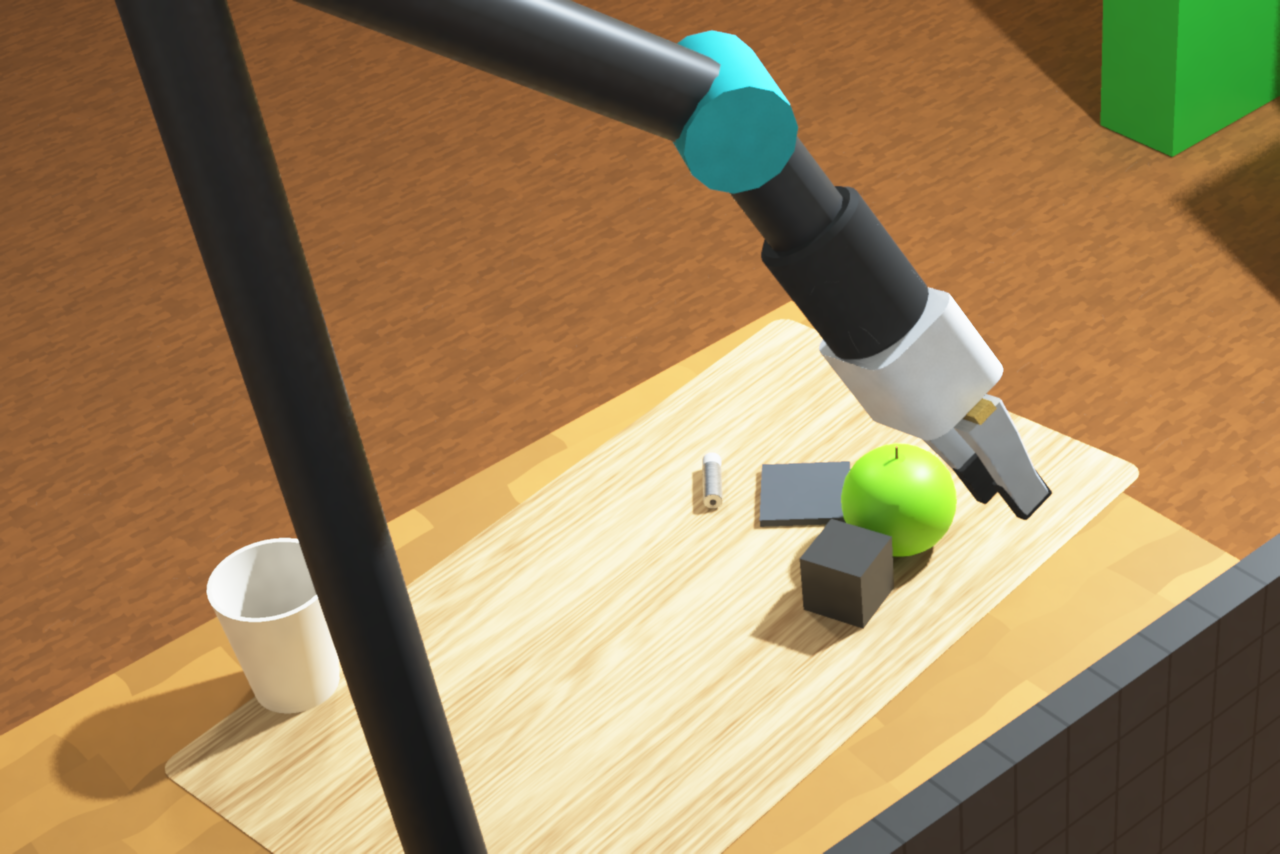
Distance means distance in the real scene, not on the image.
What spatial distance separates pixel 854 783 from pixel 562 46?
636mm

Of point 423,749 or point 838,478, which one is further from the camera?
point 838,478

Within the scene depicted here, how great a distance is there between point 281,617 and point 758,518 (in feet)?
1.221

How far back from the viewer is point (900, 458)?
159.4 centimetres

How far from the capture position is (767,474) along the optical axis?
5.595 ft

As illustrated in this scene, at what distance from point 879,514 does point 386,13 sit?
2.416 ft

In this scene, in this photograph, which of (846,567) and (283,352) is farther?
(846,567)

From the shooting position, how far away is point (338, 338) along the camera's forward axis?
3.194 m

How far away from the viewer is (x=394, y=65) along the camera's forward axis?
3.832m

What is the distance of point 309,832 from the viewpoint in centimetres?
146.9

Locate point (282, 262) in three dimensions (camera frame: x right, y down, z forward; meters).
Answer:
(-0.151, -0.069, 0.967)

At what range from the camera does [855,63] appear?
367.6 cm

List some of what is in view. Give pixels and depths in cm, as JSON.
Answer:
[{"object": "cube", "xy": [847, 573], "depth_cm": 154.6}, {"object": "tile", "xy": [802, 493], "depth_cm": 168.3}]

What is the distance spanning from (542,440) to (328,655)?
0.999 ft

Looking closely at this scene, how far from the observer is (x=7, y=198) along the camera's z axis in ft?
11.825

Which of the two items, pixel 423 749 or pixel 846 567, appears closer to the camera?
pixel 423 749

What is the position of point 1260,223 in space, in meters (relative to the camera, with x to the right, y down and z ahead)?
(0.863, -0.283, 3.190)

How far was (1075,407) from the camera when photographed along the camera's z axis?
2.899m
